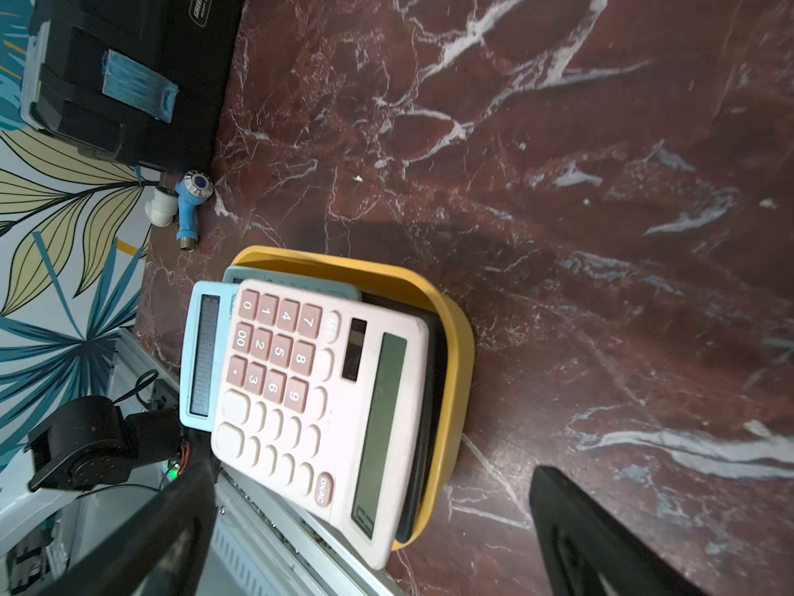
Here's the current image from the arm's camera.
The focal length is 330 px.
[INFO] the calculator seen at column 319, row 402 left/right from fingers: 3.1 centimeters to the left
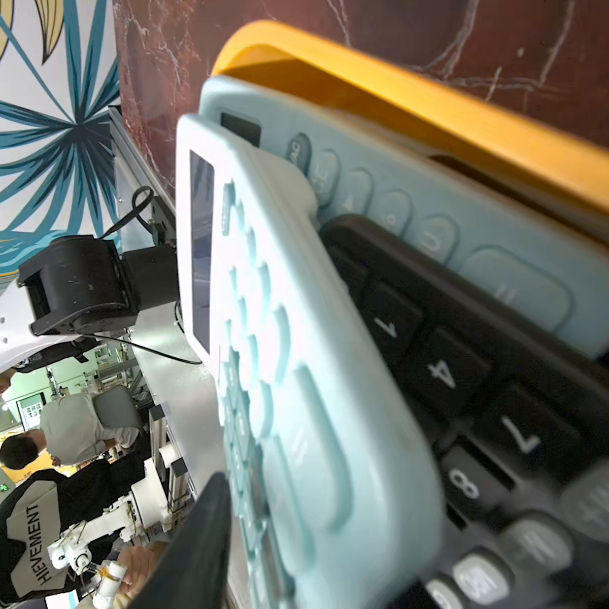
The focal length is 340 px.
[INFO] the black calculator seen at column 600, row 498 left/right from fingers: 5.8 centimeters to the right
